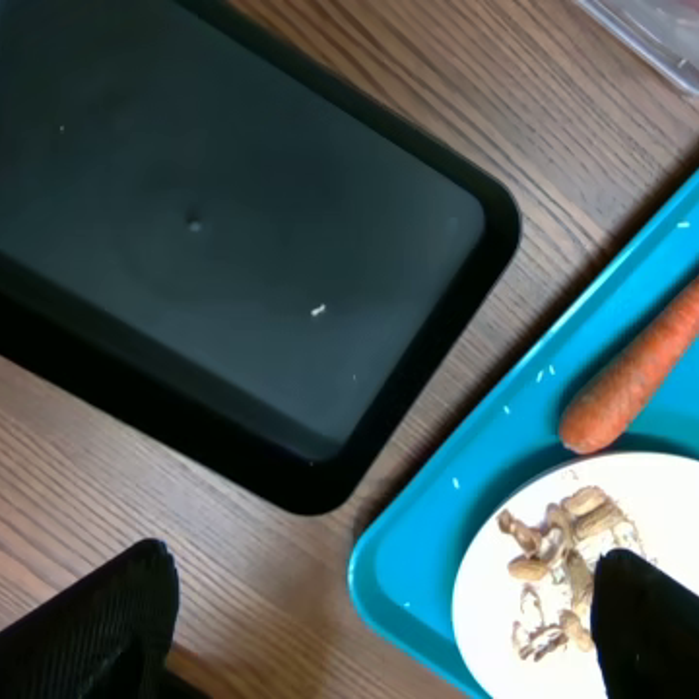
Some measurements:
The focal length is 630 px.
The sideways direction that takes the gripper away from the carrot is left.
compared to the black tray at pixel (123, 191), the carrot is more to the right in this shot.
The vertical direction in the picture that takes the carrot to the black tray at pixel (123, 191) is up.
